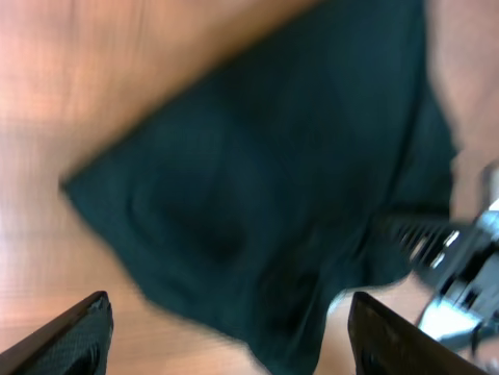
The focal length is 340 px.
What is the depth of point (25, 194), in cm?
20.5
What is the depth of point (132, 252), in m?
0.246
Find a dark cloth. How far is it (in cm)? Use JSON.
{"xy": [231, 199], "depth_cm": 26.3}
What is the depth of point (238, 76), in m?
0.224
